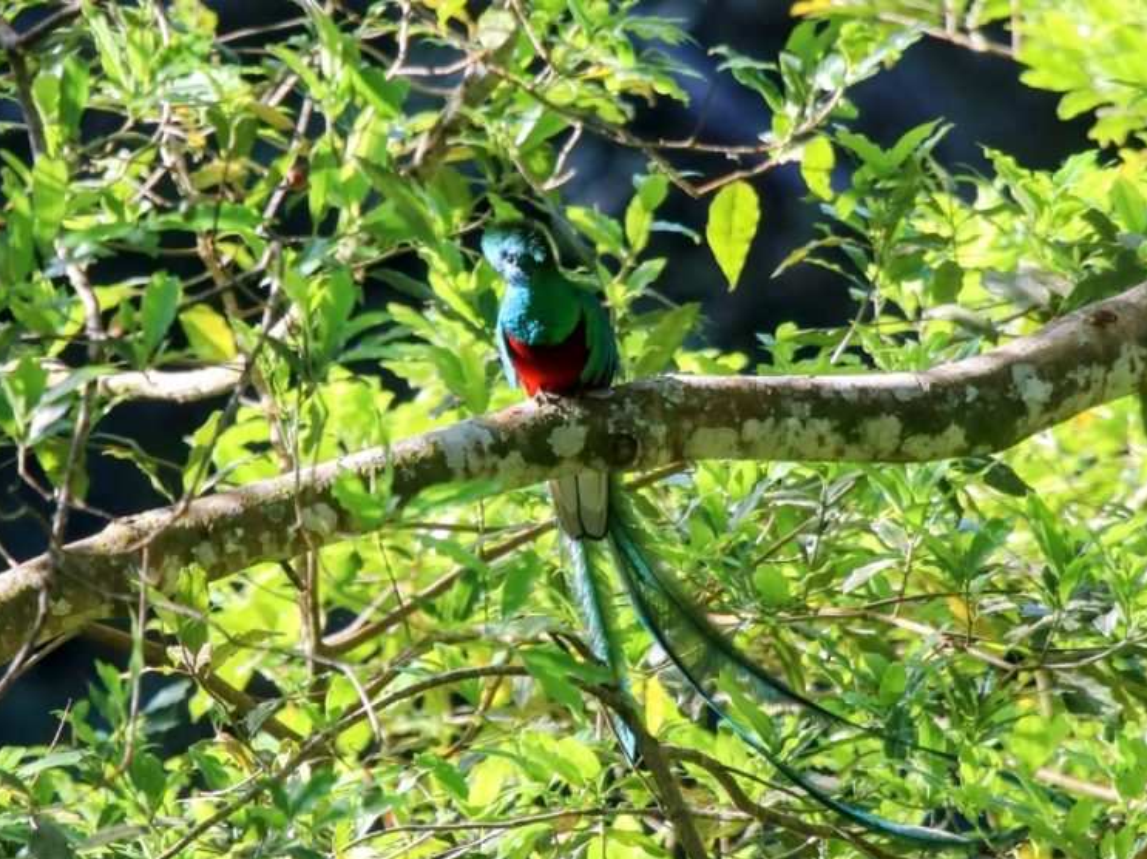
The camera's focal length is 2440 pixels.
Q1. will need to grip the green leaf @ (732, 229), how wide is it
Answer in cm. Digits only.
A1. 5.4

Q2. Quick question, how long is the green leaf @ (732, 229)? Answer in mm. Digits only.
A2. 123

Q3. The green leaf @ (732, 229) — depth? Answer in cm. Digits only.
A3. 276.5

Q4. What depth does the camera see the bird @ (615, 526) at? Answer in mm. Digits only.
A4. 2902

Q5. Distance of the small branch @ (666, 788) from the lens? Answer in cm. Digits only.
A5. 250.0

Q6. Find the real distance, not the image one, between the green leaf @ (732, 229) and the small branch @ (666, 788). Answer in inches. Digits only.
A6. 26.1

